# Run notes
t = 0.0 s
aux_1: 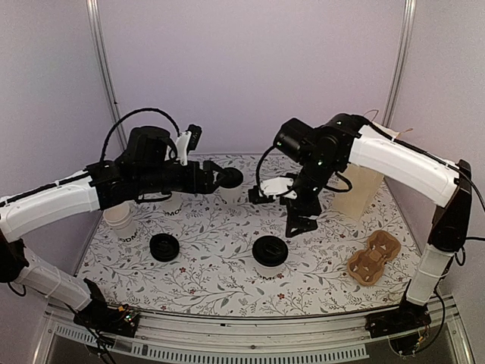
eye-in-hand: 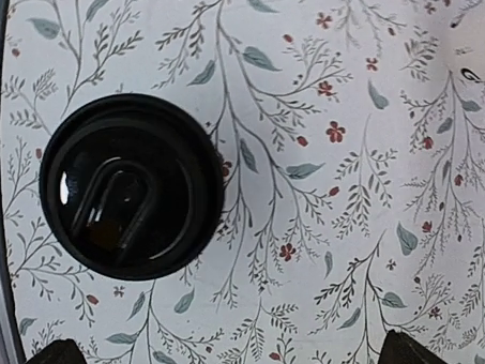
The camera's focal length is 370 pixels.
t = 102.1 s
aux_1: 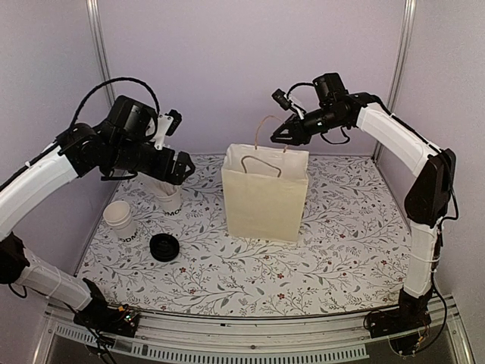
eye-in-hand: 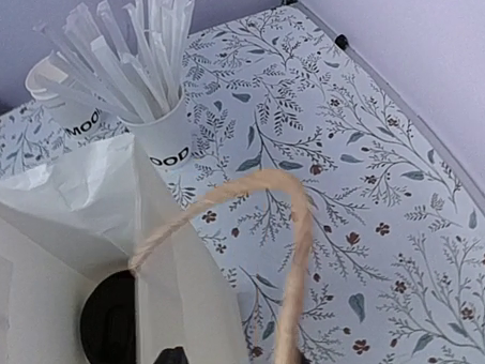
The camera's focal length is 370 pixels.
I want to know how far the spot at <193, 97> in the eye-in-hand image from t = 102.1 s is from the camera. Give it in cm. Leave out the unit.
56.8
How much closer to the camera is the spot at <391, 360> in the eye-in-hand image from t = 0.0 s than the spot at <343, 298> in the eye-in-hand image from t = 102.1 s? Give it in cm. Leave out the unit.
28.8
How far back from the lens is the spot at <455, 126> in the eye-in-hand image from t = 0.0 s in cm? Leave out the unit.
30.3
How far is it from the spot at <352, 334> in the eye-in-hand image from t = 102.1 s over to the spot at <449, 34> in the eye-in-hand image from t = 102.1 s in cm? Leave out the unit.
37.7
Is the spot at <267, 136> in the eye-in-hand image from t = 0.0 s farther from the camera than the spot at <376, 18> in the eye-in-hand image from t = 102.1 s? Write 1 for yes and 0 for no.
0
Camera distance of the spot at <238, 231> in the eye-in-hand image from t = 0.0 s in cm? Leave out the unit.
28.7
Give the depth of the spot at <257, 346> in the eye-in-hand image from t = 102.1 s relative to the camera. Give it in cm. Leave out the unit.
35.7
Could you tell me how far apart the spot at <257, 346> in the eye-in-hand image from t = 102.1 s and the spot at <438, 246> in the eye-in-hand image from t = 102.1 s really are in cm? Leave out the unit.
24.1
